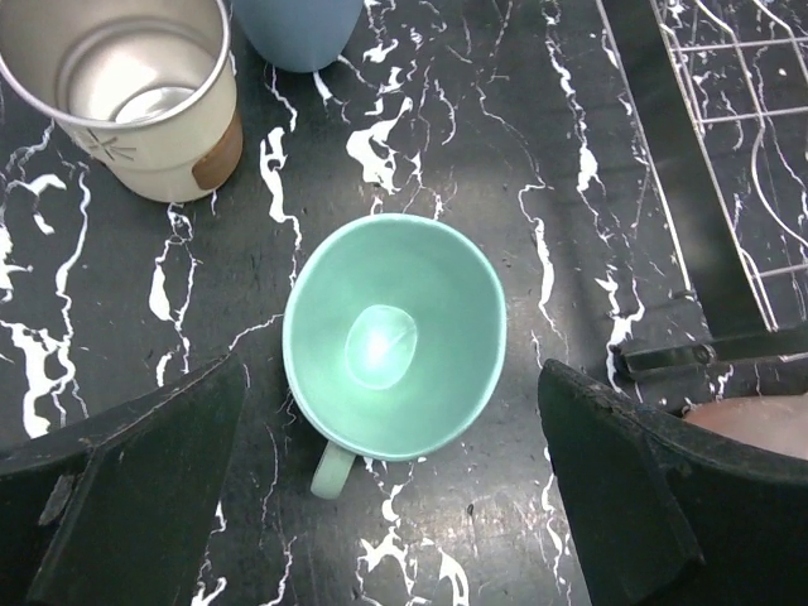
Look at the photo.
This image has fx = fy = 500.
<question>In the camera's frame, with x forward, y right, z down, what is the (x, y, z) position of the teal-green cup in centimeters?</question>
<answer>24.6, 0.0, 0.6</answer>
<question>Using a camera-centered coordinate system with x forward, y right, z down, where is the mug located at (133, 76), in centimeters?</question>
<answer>23.2, -12.4, -10.9</answer>
